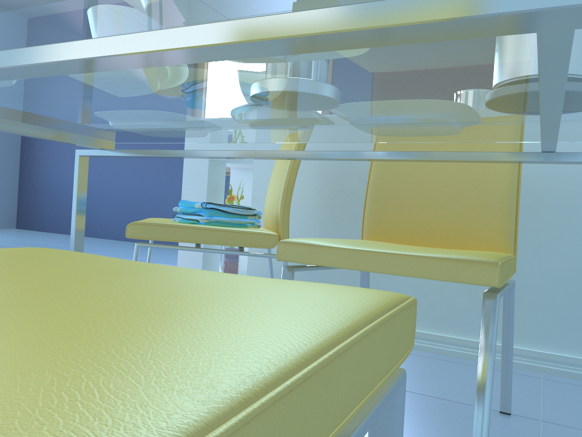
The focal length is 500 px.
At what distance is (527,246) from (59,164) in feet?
17.6

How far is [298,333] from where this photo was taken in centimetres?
23

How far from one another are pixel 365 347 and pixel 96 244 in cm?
481

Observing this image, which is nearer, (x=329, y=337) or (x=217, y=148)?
(x=329, y=337)

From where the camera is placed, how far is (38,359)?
18 centimetres

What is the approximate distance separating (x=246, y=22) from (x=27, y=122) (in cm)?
87

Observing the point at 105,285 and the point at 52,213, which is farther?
the point at 52,213

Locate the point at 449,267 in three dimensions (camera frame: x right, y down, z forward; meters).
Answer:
(0.24, 0.08, 0.78)

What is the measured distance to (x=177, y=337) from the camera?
0.21 m

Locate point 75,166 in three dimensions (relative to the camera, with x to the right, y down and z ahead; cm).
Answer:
(-55, -13, 128)

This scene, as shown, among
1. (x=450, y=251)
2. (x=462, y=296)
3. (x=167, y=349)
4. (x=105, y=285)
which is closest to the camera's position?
(x=167, y=349)

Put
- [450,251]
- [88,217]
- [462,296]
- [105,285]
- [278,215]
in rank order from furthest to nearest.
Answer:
[88,217], [462,296], [278,215], [450,251], [105,285]

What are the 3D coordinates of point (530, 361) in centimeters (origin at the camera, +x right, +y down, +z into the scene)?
(72, 43, 151)

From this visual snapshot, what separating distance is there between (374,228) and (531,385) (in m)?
0.64

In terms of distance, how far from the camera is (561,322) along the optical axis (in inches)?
58.6

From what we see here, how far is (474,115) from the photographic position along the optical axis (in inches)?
26.7

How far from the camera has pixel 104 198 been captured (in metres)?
5.36

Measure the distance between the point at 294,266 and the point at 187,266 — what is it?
1237mm

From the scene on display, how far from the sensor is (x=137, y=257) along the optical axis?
1.25 m

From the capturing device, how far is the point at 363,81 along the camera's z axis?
54 cm

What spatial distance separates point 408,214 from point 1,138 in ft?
19.3

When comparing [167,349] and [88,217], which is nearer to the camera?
[167,349]

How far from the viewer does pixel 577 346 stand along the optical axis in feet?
4.81
